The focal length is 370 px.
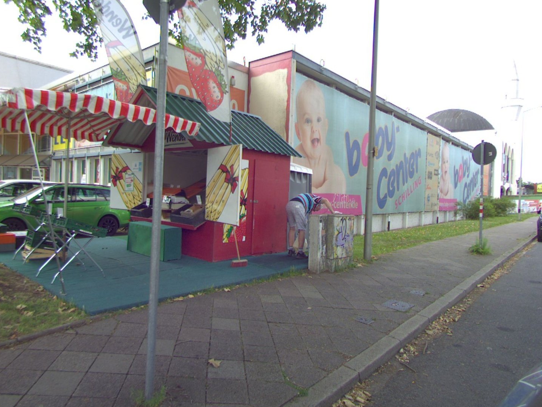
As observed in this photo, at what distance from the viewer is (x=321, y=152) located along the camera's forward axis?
57.0 ft

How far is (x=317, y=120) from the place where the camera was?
17032mm

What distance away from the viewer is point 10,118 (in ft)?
20.7

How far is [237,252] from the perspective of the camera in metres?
7.04

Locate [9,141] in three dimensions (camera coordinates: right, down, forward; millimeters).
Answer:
(-15896, -3606, 21137)

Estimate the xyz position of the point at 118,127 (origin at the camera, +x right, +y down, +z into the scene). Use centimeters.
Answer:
(-306, -146, 717)

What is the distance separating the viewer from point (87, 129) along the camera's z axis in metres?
7.36

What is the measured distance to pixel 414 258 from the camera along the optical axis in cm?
890

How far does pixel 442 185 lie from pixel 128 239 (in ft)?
103

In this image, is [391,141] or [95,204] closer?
[95,204]

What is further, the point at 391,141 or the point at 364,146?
the point at 391,141

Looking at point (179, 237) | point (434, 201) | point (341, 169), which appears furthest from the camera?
point (434, 201)

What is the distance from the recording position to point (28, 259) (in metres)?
5.81

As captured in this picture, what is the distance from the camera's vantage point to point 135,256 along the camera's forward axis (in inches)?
257

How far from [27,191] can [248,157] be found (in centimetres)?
673

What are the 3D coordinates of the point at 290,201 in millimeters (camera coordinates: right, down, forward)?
(362, -30, 7530)

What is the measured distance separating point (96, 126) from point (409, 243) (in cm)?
959

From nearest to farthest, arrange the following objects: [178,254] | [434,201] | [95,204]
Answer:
1. [178,254]
2. [95,204]
3. [434,201]

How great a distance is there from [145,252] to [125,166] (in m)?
2.40

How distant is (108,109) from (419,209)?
27832mm

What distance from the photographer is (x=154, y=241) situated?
653 cm

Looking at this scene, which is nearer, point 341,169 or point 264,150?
point 264,150

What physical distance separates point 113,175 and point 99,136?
1009 mm
